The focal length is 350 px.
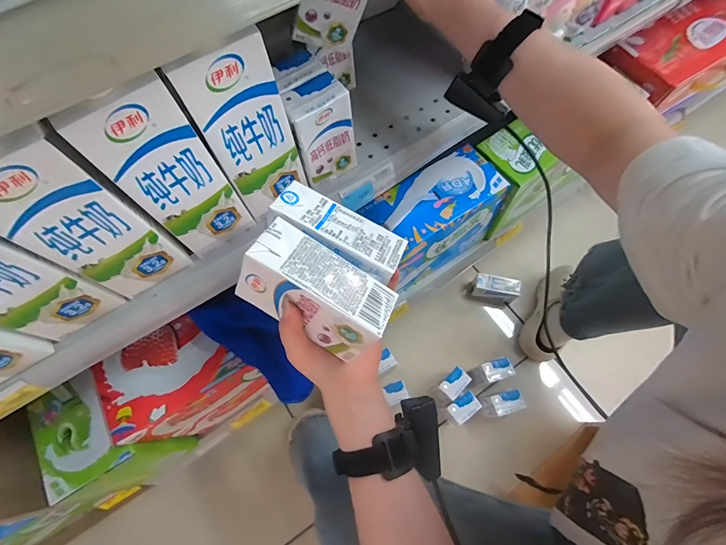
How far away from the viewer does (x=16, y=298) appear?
29.1 centimetres

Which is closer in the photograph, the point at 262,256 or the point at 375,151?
the point at 262,256

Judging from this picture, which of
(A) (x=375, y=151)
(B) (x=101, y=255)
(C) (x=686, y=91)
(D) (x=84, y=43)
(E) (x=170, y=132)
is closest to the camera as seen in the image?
(D) (x=84, y=43)

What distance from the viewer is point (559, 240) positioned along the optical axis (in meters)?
0.852

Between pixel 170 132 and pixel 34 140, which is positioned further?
pixel 170 132

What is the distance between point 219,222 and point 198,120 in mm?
115

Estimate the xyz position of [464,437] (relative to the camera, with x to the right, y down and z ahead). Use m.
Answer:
(0.227, 0.368, 0.776)

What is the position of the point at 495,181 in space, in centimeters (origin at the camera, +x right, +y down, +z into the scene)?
(23.3, -16.0, 61.0)

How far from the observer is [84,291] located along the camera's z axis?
32.7 centimetres

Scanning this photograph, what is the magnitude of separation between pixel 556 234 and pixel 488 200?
362 millimetres

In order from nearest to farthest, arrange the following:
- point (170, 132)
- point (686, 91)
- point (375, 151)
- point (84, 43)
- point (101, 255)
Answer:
1. point (84, 43)
2. point (170, 132)
3. point (101, 255)
4. point (375, 151)
5. point (686, 91)

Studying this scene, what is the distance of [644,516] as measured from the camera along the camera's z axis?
229mm

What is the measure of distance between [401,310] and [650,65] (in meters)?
0.654

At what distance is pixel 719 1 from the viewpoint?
708 millimetres

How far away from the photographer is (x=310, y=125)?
341 millimetres

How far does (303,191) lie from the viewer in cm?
28.2

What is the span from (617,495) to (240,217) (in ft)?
1.331

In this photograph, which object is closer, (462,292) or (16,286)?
(16,286)

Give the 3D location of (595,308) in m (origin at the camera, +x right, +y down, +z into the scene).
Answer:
(0.439, 0.067, 0.655)

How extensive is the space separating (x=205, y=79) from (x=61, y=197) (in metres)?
0.135

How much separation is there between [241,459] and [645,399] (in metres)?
0.818

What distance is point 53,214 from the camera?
258mm

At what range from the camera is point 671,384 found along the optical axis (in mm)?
221
